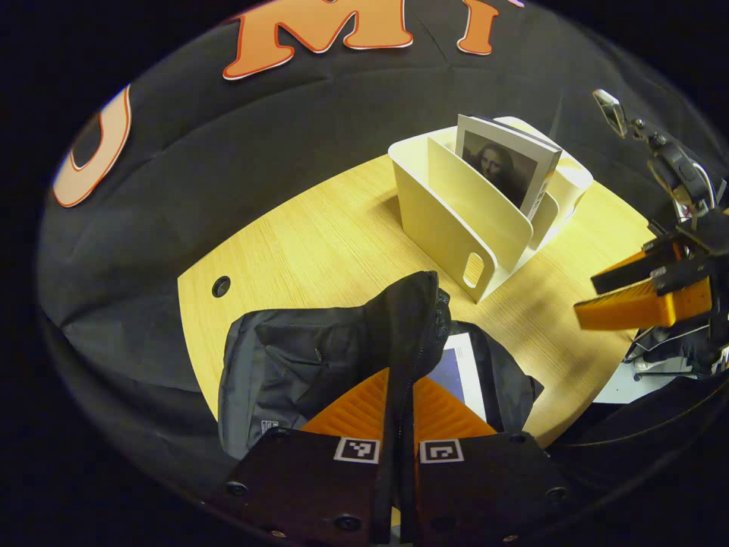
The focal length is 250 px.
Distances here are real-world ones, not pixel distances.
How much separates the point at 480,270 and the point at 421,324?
0.760ft

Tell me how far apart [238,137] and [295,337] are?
0.43 m

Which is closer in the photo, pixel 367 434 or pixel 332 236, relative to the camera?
pixel 367 434

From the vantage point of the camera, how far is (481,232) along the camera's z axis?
1.224 feet

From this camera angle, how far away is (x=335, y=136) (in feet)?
1.54

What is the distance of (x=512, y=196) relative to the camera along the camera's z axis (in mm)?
294

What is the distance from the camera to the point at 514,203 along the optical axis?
0.981ft

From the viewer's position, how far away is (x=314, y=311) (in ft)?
1.20

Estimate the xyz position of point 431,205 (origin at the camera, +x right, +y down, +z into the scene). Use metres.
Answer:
(0.088, -0.104, 0.305)

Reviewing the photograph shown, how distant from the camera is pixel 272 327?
344 mm

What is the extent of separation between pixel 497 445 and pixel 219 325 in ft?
1.70

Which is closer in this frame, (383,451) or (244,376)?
(383,451)

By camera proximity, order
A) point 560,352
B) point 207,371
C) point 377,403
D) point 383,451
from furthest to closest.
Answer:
point 207,371, point 560,352, point 377,403, point 383,451

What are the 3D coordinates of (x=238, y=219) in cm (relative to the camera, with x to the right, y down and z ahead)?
(-31.6, -15.0, 53.0)

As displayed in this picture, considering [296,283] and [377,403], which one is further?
[296,283]

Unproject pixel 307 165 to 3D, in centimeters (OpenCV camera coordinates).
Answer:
(-14.1, -28.8, 51.2)

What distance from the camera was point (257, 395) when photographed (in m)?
0.29

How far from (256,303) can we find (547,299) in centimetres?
53.8

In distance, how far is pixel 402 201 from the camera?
385mm

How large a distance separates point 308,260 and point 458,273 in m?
0.28

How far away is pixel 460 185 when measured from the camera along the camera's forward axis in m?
0.34

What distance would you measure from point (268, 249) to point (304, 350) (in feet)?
0.96

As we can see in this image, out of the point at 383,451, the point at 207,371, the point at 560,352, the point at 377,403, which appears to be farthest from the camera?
the point at 207,371
